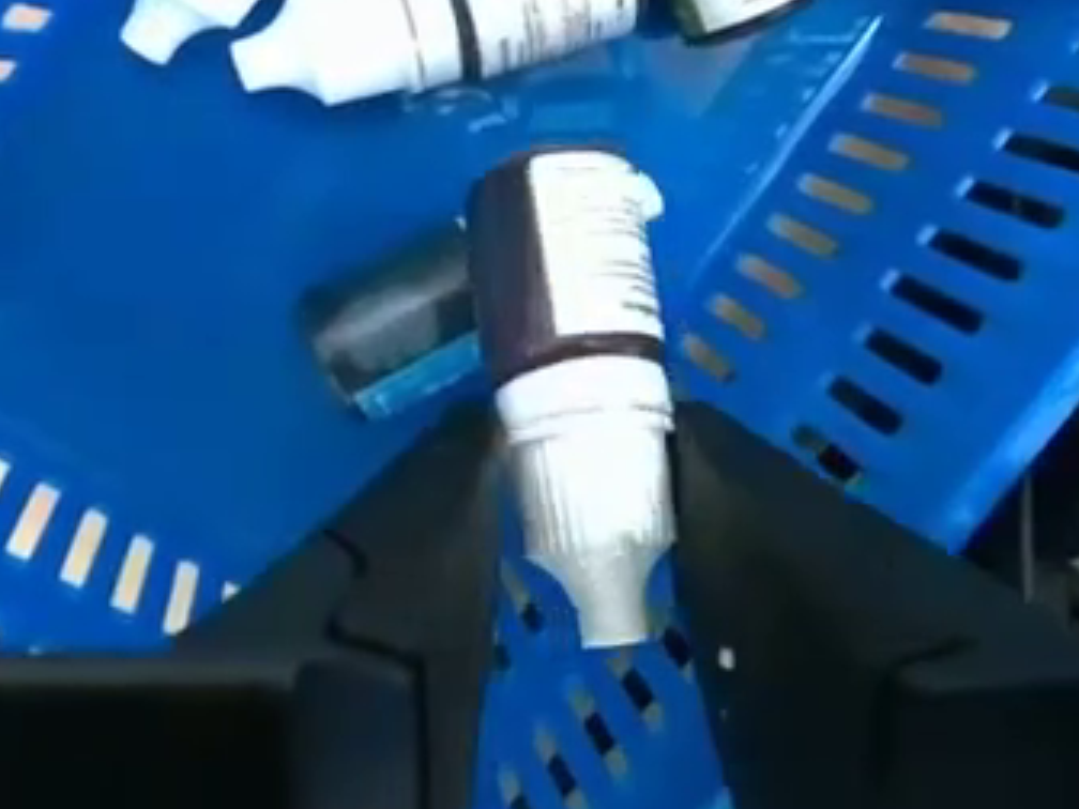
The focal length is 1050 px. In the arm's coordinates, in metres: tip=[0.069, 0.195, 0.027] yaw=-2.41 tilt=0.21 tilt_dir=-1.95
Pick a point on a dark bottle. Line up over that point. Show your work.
Dark bottle: at (390, 325)
Going straight down, the gripper lands at: (587, 444)
Offset right in the image ≈ -0.018 m
Offset up in the image ≈ 0.005 m
Image right, in the arm's axes = (cos(yaw), sin(yaw)) = (cos(-2.41), sin(-2.41)) = (-0.744, -0.668)
Image up, in the arm's axes = (-sin(yaw), cos(yaw)) = (0.668, -0.744)
Move = offset right × image right + offset up × image up = -0.018 × (-0.744, -0.668) + 0.005 × (0.668, -0.744) = (0.017, 0.008) m
Goal = tip + move = (0.069, 0.195) + (0.017, 0.008) = (0.086, 0.203) m
Distance to move = √(0.017² + 0.008²) = 0.019 m
Lined up before the move (within 0.02 m)? 0.019 < 0.02, so yes
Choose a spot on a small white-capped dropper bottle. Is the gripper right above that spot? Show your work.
Small white-capped dropper bottle: at (563, 293)
Going straight down, the gripper lands at: (587, 444)
Offset right in the image ≈ -0.004 m
Offset up in the image ≈ 0.017 m
Image right, in the arm's axes = (cos(yaw), sin(yaw)) = (cos(-2.41), sin(-2.41)) = (-0.744, -0.668)
Image up, in the arm's axes = (-sin(yaw), cos(yaw)) = (0.668, -0.744)
Move = offset right × image right + offset up × image up = -0.004 × (-0.744, -0.668) + 0.017 × (0.668, -0.744) = (0.014, -0.010) m
Goal = tip + move = (0.069, 0.195) + (0.014, -0.010) = (0.083, 0.185) m
Distance to move = √(0.014² + (-0.010)²) = 0.017 m
Lined up (within 0.02 m)? 0.017 < 0.02, so yes
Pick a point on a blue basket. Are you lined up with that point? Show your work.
Blue basket: at (1000, 101)
Going straight down, the gripper lands at: (587, 444)
Offset right in the image ≈ 0.055 m
Offset up in the image ≈ 0.033 m
Image right, in the arm's axes = (cos(yaw), sin(yaw)) = (cos(-2.41), sin(-2.41)) = (-0.744, -0.668)
Image up, in the arm's axes = (-sin(yaw), cos(yaw)) = (0.668, -0.744)
Move = offset right × image right + offset up × image up = 0.055 × (-0.744, -0.668) + 0.033 × (0.668, -0.744) = (-0.019, -0.061) m
Goal = tip + move = (0.069, 0.195) + (-0.019, -0.061) = (0.050, 0.134) m
Distance to move = √((-0.019)² + (-0.061)²) = 0.064 m
Lined up (within 0.02 m)? 0.064 ≥ 0.02, so no
